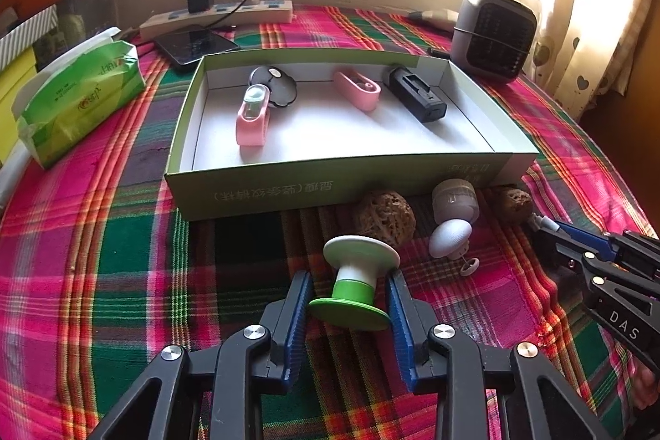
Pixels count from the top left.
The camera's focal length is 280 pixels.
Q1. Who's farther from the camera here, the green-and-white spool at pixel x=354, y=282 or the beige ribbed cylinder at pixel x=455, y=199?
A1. The beige ribbed cylinder.

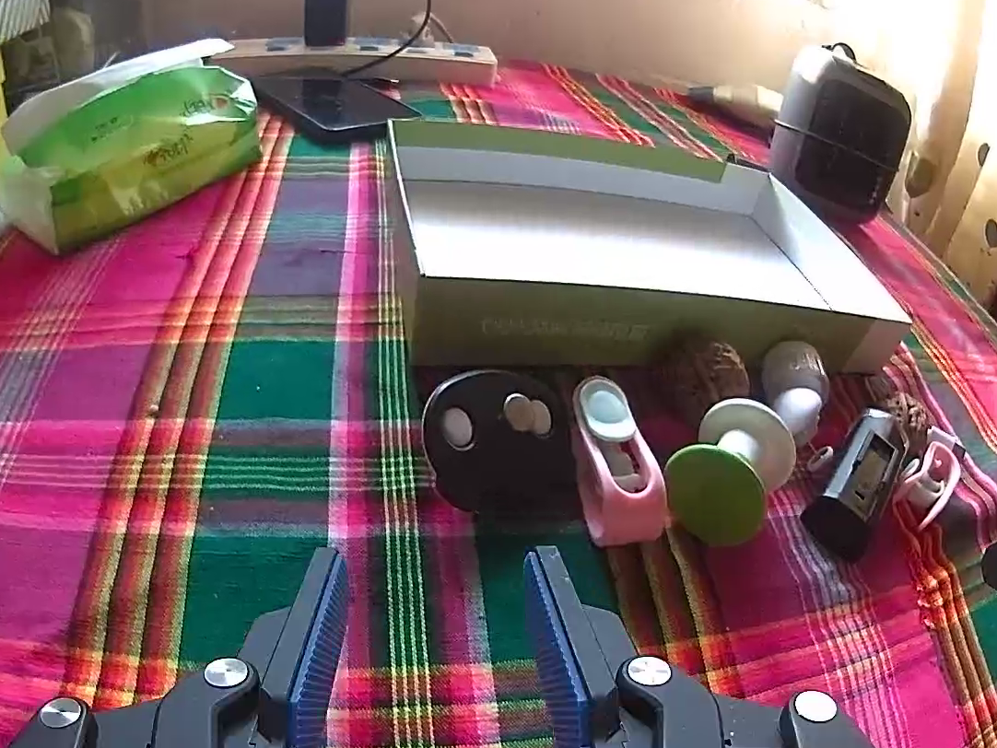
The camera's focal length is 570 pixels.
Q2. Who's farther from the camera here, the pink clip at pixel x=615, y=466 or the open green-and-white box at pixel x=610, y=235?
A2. The open green-and-white box.

